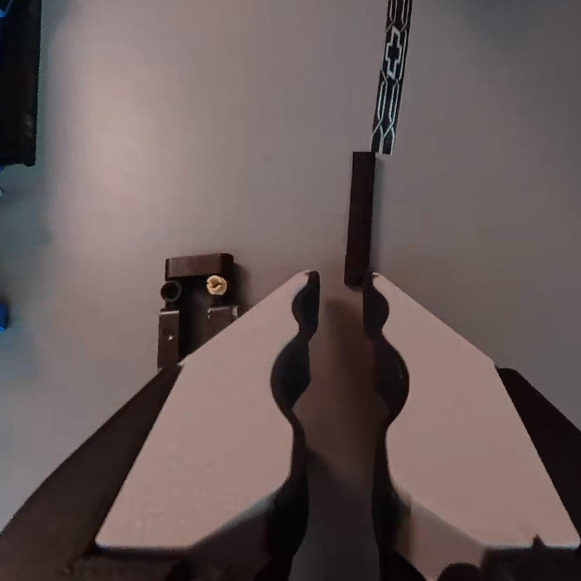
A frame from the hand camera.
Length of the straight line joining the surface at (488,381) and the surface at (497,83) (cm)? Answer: 12.8
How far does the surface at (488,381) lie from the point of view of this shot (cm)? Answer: 8.7
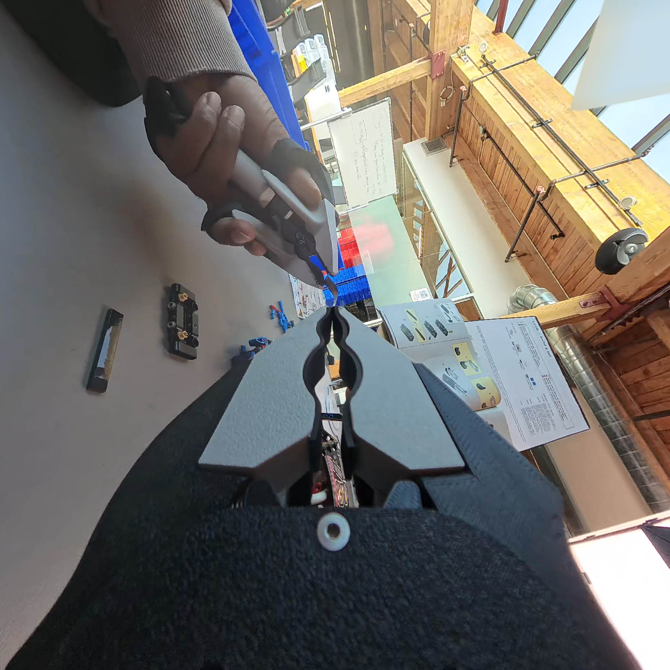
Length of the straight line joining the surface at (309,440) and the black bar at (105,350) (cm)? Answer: 14.3
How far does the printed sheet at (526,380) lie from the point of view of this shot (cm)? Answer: 63.1
